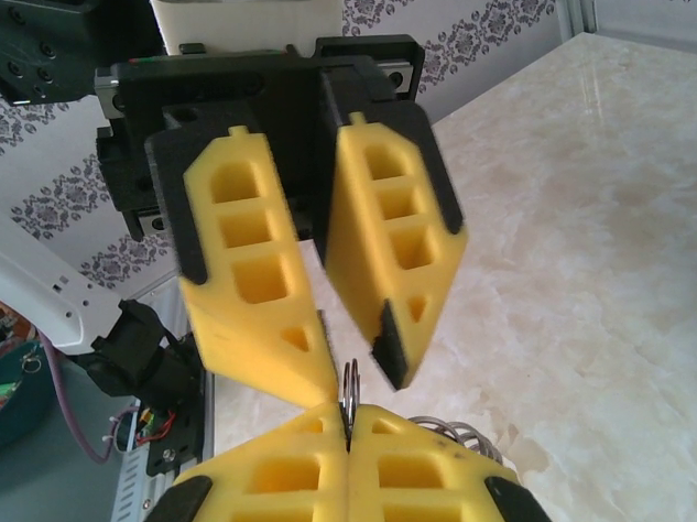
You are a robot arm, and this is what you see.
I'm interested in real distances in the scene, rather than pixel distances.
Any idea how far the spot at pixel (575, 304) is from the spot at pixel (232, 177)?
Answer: 357 mm
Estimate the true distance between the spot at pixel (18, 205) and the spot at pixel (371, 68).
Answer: 749 mm
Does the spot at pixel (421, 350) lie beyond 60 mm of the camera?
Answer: yep
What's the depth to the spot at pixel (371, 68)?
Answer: 123 mm
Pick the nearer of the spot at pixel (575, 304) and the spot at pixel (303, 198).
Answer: the spot at pixel (303, 198)
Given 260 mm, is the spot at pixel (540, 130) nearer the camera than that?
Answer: nope
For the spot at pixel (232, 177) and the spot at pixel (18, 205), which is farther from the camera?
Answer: the spot at pixel (18, 205)
